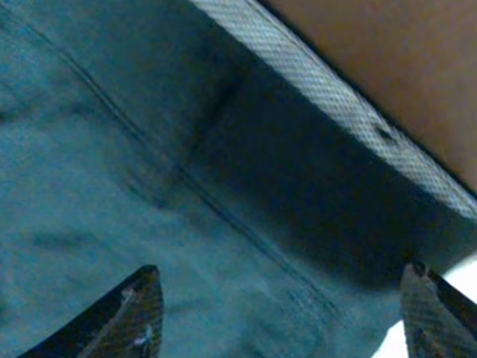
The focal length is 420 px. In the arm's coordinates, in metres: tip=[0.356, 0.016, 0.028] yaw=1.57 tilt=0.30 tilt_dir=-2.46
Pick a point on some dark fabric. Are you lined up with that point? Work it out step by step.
Dark fabric: at (98, 146)
Where the gripper would land: (301, 233)
Offset right in the image ≈ -0.069 m
Offset up in the image ≈ 0.026 m
Image right, in the arm's axes = (cos(yaw), sin(yaw)) = (cos(1.57), sin(1.57)) = (0.001, 1.000)
Image up, in the arm's axes = (-sin(yaw), cos(yaw)) = (-1.000, 0.001)
Move = offset right * image right + offset up * image up = -0.069 * (0.001, 1.000) + 0.026 * (-1.000, 0.001) = (-0.026, -0.069) m
Target = tip + move = (0.356, 0.016) + (-0.026, -0.069) = (0.330, -0.053) m
Distance to move = sqrt((-0.026)^2 + (-0.069)^2) = 0.074 m
Lined up (within 0.02 m)? 0.074 >= 0.02, so no
